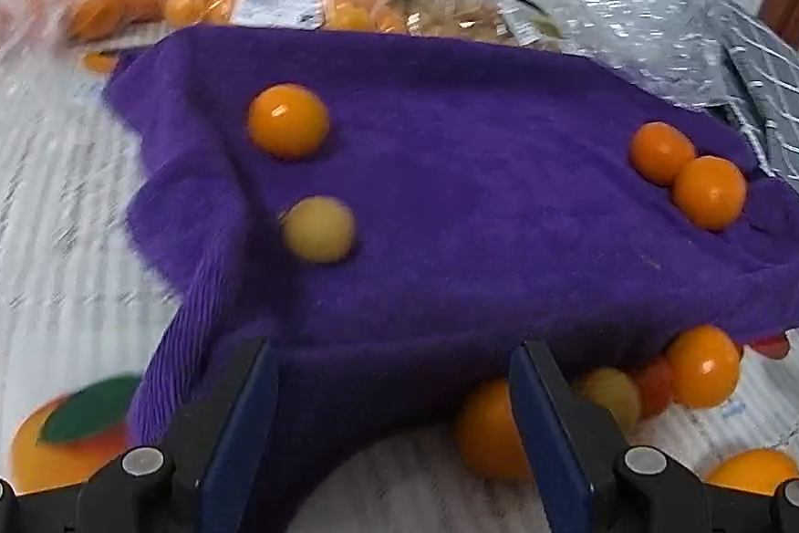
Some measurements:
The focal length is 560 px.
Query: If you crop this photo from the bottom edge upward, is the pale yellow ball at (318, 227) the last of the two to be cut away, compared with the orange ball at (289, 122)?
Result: No.
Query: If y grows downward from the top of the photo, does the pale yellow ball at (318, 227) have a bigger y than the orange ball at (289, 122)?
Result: Yes.
